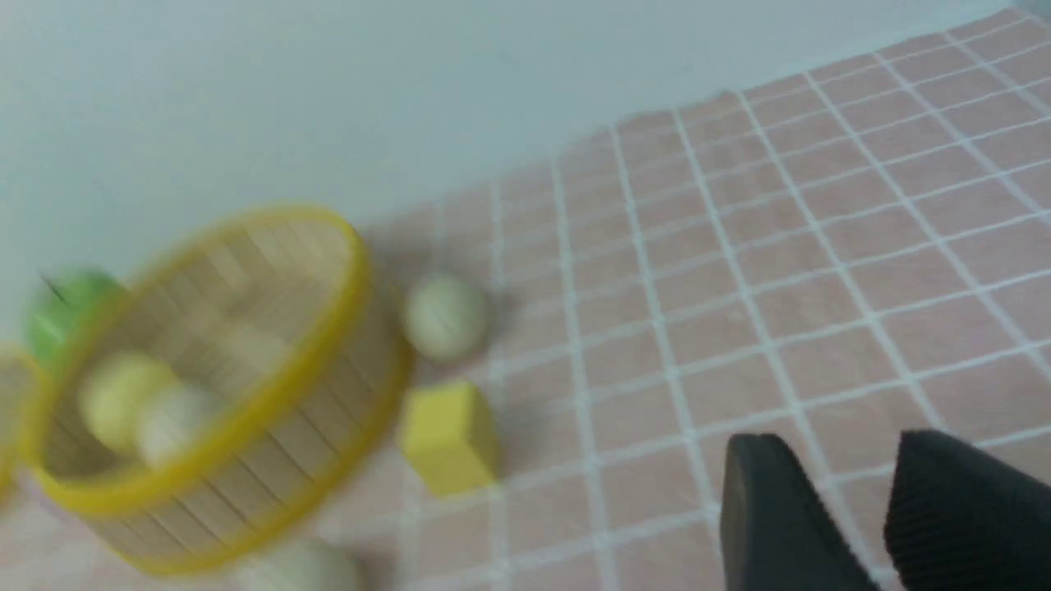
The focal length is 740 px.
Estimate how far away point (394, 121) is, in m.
0.557
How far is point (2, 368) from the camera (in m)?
0.541
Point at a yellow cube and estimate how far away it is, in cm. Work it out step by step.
Position in the image: (450, 444)
Endpoints: (435, 387), (461, 491)
Span in pixels = sqrt((461 - 435)**2 + (491 - 387)**2) = 107 px
Real span ~ 5.2 cm
Distance = focal length * real span / span in pixels = 740 * 5.2 / 107 = 36.0 cm
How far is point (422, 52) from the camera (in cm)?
52.9
